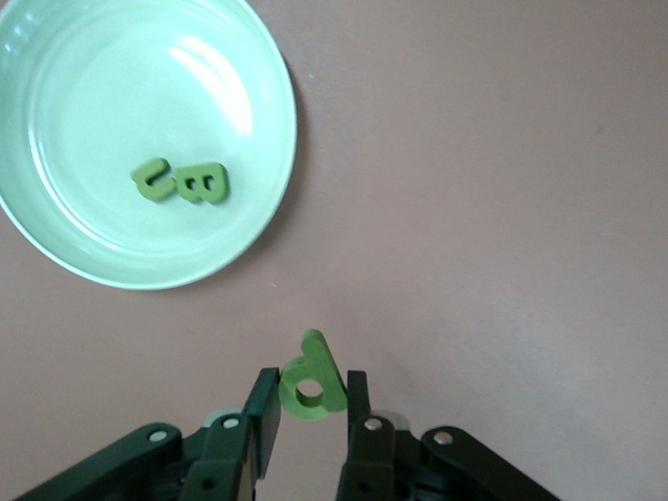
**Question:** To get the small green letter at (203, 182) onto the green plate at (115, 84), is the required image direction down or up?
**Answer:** Up.

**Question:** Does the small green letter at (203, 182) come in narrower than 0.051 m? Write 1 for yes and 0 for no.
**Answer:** 1

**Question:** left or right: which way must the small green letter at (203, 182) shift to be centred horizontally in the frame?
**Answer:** Right.

